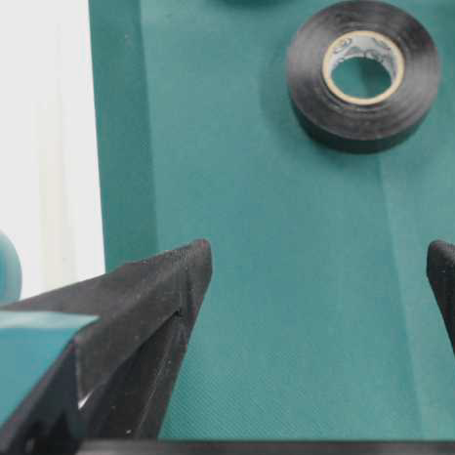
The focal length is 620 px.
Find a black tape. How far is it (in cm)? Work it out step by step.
Pixel: (346, 126)
Opposite edges: (287, 76), (439, 76)
Span in the image = 439 - 287 = 152 px
Actual span: about 6.9 cm
Depth = focal length * actual span / span in the image = 620 * 6.9 / 152 = 28.1 cm
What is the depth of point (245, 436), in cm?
26.1
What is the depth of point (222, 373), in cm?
26.7
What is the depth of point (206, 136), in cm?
29.6
